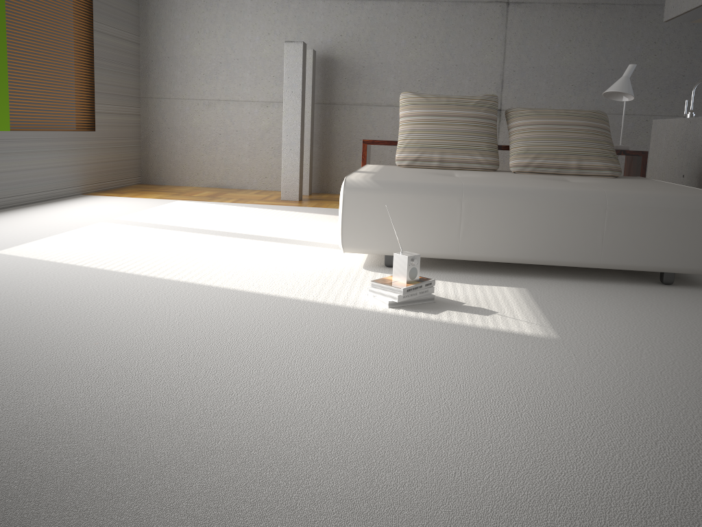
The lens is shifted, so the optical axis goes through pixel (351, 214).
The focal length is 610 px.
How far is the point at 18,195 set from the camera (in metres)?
5.40

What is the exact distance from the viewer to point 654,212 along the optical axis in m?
3.26

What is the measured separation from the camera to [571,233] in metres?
3.33

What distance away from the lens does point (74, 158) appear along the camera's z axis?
6235 millimetres

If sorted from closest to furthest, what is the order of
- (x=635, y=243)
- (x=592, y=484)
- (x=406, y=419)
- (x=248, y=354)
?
(x=592, y=484)
(x=406, y=419)
(x=248, y=354)
(x=635, y=243)

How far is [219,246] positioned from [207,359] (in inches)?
77.7

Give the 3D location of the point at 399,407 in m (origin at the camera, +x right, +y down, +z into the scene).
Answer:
(0.14, 0.56, 1.76)

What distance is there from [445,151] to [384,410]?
3.10m

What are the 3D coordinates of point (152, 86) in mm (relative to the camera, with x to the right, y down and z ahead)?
(-2482, -1601, 7578)

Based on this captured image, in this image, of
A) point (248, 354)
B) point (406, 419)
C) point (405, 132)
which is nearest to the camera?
point (406, 419)

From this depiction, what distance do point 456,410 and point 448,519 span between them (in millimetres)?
509

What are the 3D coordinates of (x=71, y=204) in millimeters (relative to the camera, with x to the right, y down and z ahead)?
(-2618, -101, 5679)

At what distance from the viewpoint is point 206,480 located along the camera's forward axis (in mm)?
1360

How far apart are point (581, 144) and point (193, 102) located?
4866 millimetres

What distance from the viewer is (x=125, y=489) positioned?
1.31 m

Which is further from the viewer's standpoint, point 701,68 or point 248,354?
point 701,68

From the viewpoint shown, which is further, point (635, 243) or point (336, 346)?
point (635, 243)

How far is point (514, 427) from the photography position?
1.67 meters

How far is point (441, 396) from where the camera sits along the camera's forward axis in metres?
1.84

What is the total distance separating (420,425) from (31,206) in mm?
4914

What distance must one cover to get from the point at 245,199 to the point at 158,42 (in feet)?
8.18

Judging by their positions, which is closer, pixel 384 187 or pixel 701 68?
pixel 384 187

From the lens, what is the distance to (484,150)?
15.1 feet
